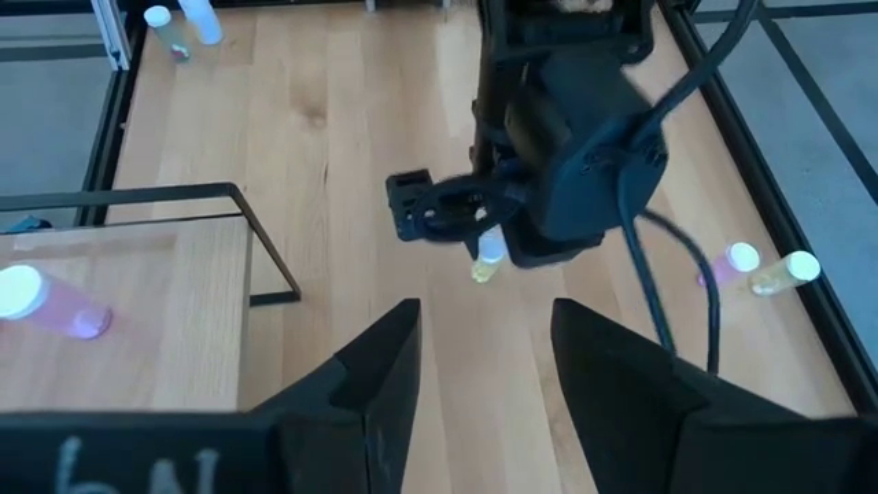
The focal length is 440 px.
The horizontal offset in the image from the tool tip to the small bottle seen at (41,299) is twenty-one centimetres left.
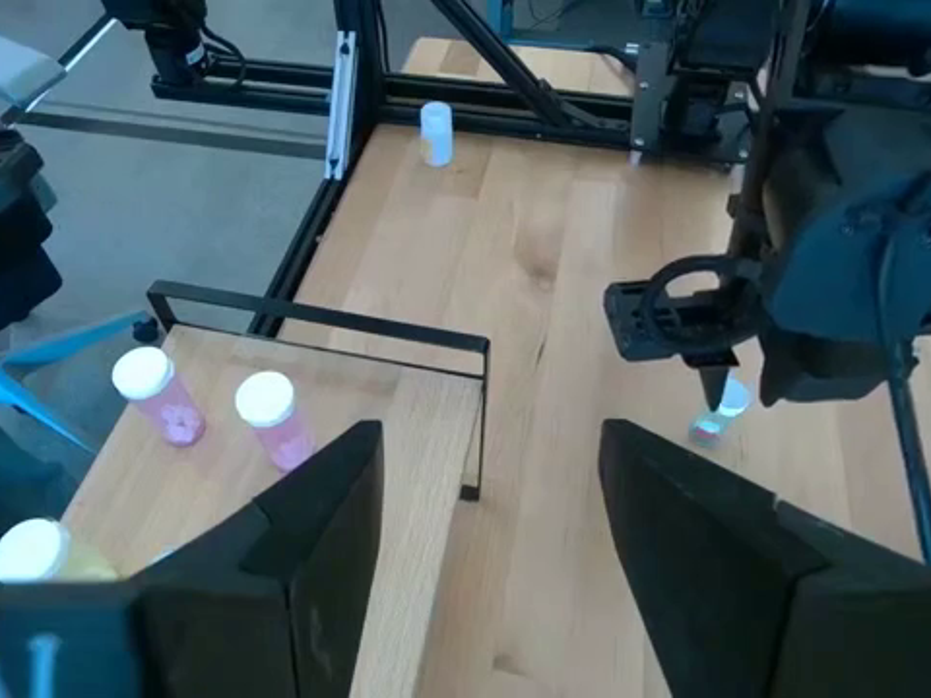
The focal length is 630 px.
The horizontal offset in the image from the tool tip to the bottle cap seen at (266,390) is nine centimetres left.
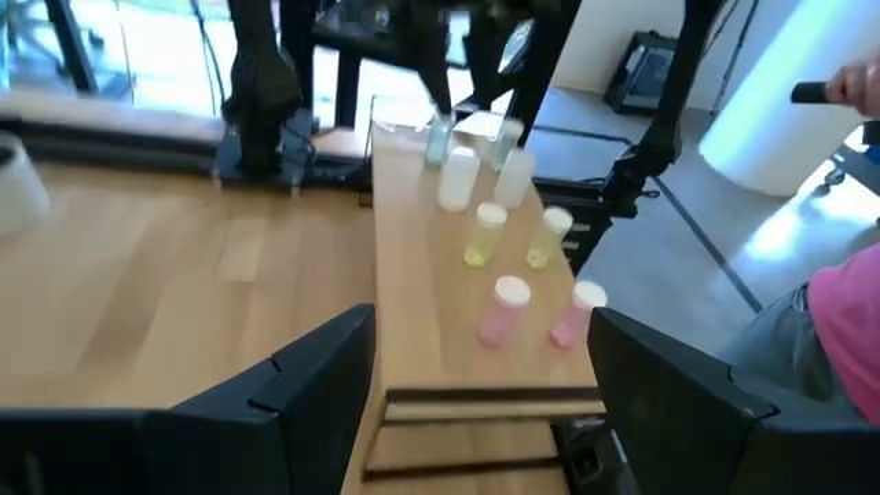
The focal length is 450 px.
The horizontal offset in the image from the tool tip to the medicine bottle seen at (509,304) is four centimetres right.
